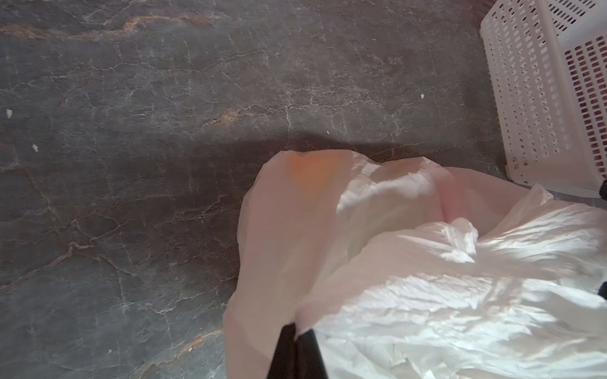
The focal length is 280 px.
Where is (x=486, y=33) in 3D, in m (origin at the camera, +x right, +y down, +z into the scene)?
(0.307, -0.246, 0.465)

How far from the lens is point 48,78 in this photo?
8.15 inches

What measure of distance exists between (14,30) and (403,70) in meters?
0.402

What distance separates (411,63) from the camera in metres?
0.390

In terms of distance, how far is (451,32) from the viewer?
17.69 inches

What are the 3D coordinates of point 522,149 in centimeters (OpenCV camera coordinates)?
(30.6, -5.3, 39.4)

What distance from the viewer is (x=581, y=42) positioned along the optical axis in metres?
0.515

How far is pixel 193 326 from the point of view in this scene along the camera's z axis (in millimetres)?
212

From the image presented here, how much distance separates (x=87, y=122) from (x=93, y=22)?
8.7 centimetres

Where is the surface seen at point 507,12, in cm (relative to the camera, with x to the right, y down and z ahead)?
(31.1, -25.4, 42.3)

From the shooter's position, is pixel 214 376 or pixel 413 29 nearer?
pixel 214 376

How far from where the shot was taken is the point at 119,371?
0.188m

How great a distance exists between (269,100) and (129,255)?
0.180 metres

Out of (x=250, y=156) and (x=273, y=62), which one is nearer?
(x=250, y=156)

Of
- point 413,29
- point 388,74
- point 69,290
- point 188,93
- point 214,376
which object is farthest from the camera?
point 413,29

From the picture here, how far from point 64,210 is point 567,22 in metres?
0.775

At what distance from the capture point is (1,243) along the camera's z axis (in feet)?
0.580

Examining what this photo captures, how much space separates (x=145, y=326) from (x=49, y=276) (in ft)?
0.232

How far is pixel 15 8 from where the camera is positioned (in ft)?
0.681

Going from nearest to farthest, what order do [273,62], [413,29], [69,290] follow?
[69,290] → [273,62] → [413,29]

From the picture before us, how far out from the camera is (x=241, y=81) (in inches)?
10.80

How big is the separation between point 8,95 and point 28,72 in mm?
22

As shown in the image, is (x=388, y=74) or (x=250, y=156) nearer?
(x=250, y=156)
